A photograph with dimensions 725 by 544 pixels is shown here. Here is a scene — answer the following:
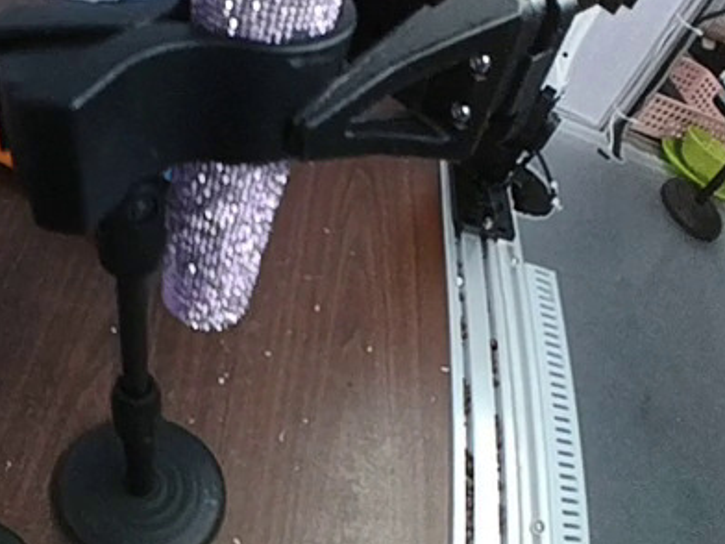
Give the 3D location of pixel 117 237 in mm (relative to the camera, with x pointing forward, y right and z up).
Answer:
(166, -69, 10)

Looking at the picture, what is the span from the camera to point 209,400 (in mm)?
435

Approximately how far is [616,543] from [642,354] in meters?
0.218

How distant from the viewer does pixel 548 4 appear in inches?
7.15

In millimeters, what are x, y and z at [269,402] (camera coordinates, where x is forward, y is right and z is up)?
(450, -68, -96)

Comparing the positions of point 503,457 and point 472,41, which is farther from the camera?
point 503,457

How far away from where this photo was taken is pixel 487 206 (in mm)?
645

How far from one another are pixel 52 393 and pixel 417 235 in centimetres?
36.6

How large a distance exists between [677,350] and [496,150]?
302 millimetres

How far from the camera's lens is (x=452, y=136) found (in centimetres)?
19.4

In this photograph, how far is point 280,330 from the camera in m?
0.492

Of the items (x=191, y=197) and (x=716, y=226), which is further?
(x=716, y=226)

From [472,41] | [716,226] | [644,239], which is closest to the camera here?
[472,41]

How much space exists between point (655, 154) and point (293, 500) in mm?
789

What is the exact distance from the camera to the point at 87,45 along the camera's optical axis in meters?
0.121

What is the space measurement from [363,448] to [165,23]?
0.376 m

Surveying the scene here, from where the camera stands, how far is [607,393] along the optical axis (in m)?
0.567

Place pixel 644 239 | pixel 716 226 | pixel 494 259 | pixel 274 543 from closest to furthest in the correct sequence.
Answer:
pixel 274 543
pixel 494 259
pixel 644 239
pixel 716 226

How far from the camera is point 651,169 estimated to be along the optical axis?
2.844ft

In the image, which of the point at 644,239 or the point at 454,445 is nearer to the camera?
the point at 454,445

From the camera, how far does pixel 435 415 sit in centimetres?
49.1

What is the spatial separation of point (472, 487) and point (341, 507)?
0.110 m

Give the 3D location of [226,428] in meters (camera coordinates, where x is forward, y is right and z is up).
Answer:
(0.426, -0.096, -0.111)
